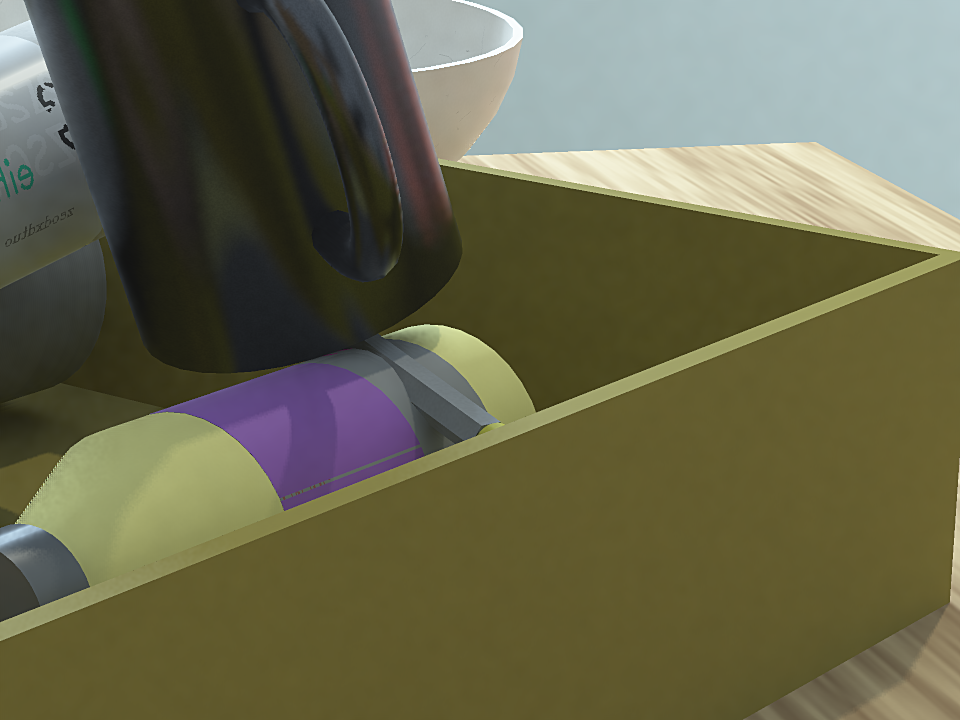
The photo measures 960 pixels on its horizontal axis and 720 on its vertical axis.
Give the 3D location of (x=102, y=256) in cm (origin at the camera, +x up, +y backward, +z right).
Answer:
(2.4, -79.2, -8.8)

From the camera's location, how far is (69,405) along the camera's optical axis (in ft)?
2.693

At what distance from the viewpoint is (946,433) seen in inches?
27.37

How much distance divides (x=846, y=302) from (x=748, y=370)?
0.038 metres

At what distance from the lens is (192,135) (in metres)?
0.655

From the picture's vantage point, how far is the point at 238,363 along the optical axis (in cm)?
67.9

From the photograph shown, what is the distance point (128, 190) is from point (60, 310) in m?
0.119

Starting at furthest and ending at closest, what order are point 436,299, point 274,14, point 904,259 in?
point 436,299
point 904,259
point 274,14

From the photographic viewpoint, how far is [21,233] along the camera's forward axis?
70.8 centimetres

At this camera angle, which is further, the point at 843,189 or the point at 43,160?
the point at 843,189

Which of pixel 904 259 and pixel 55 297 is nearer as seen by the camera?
pixel 904 259

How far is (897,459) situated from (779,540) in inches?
1.83

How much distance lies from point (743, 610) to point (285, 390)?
98 millimetres

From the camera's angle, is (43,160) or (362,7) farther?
(43,160)

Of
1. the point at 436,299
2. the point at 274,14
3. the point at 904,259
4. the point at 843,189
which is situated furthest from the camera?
the point at 843,189

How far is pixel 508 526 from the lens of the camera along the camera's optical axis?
0.564m

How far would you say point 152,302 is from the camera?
684 mm

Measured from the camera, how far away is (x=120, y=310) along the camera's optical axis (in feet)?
2.698

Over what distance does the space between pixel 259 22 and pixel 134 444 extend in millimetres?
86

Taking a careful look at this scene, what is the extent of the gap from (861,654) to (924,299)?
7.2cm

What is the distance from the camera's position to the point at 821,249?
0.705 meters

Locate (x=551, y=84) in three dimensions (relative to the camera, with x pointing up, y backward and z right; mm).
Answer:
(350, -4322, 91)

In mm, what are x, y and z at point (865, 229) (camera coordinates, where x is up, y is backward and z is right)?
(40, -1033, 117)
